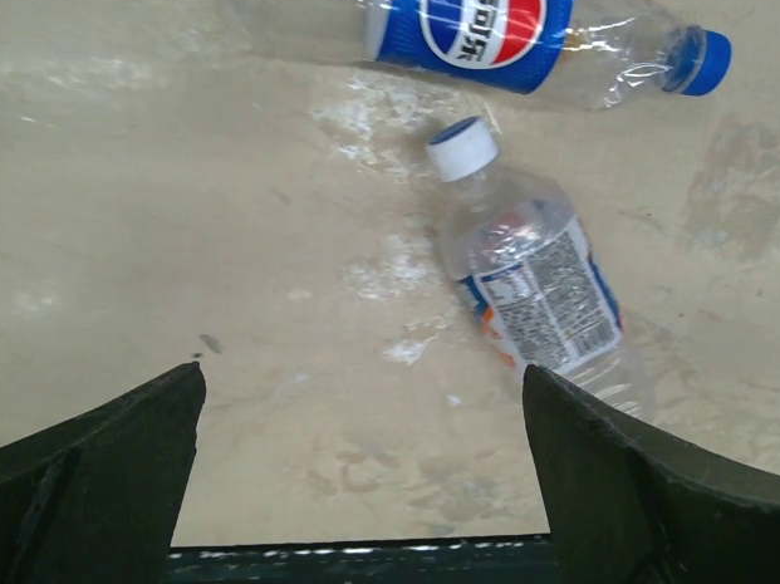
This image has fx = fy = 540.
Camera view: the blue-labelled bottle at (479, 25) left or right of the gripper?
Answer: Aligning the TCP with the blue-labelled bottle at (479, 25) requires a shift to the right.
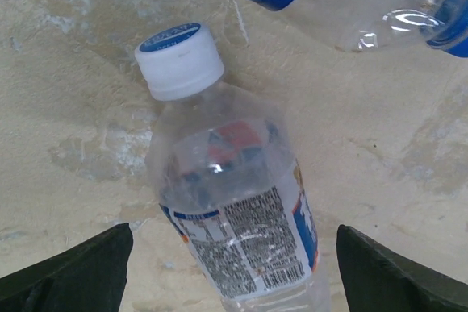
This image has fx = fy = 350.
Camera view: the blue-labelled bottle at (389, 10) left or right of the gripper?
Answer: Aligning the TCP with the blue-labelled bottle at (389, 10) requires a shift to the right.
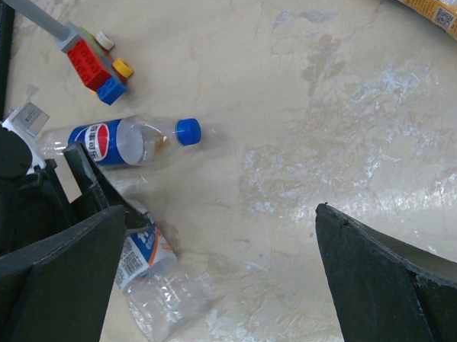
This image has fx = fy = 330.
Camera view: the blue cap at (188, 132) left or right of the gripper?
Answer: Aligning the TCP with the blue cap at (188, 132) requires a shift to the left.
